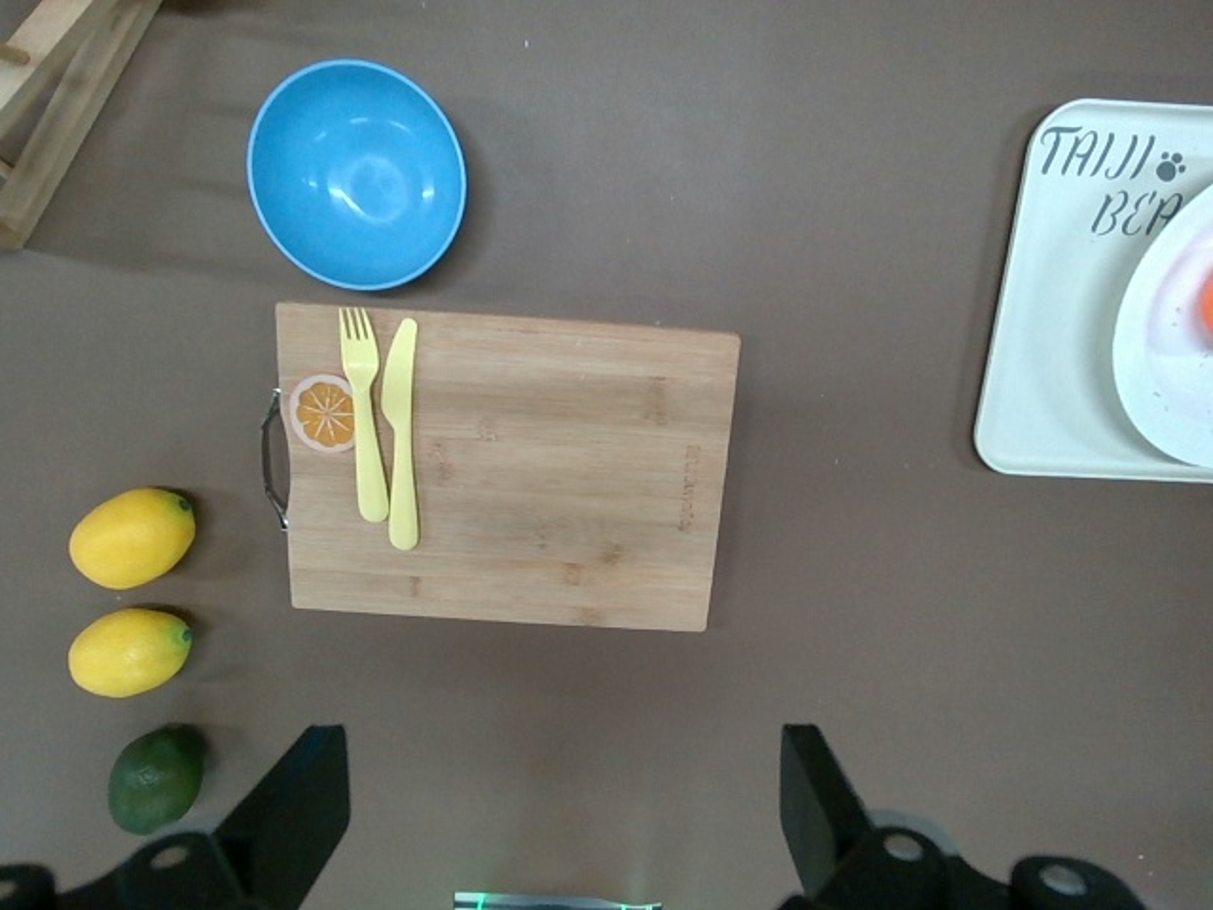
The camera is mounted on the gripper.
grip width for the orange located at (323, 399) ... 1.8 inches
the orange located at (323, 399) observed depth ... 20.7 inches
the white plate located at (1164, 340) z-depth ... 21.4 inches
